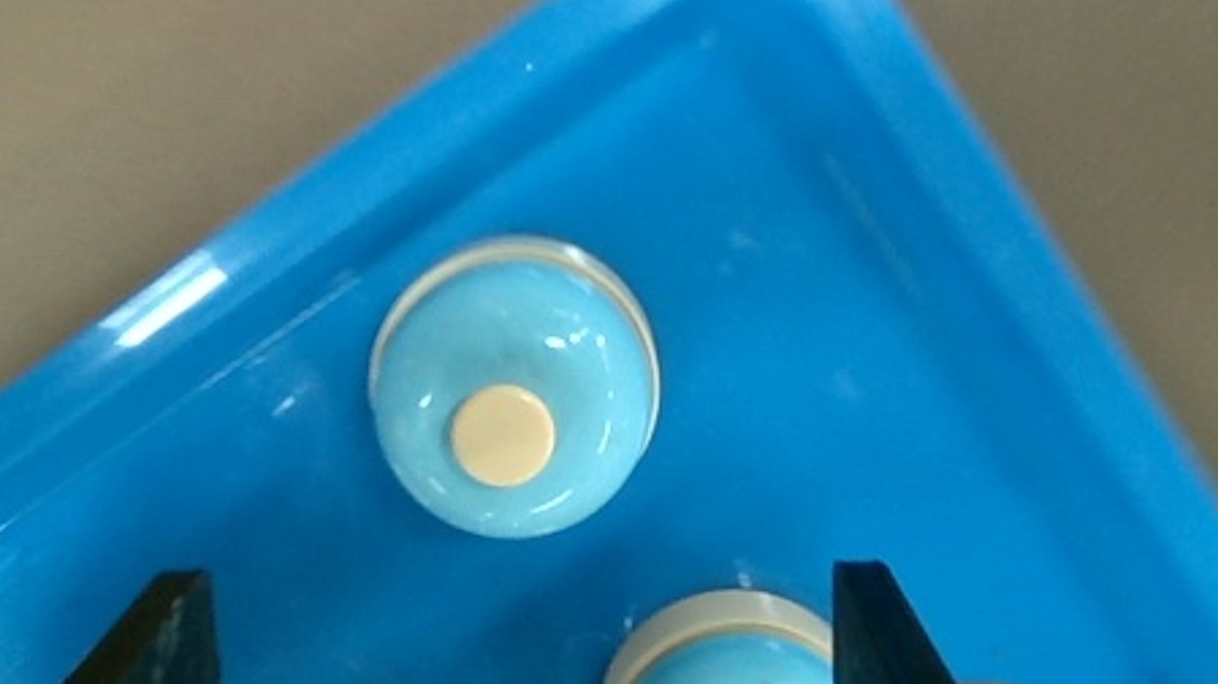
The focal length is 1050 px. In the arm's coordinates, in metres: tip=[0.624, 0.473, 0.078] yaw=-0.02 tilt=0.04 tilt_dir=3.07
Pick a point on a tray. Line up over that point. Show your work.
Tray: pixel (1021, 280)
Spot straight below the gripper: (542, 485)
Error right in the image: about 0.097 m
Error up in the image: about 0.037 m
Image right, in the arm's axes = (cos(yaw), sin(yaw)) = (cos(-0.02), sin(-0.02)) = (1.000, -0.020)
Image up, in the arm's axes = (-sin(yaw), cos(yaw)) = (0.020, 1.000)
Move = error right * image right + error up * image up = 0.097 * (1.000, -0.020) + 0.037 * (0.020, 1.000) = (0.098, 0.035) m
Target = tip + move = (0.624, 0.473) + (0.098, 0.035) = (0.722, 0.508) m
Length of the move = sqrt(0.098^2 + 0.035^2) = 0.104 m
Lined up to begin with (within 0.02 m)? 0.104 >= 0.02, so no
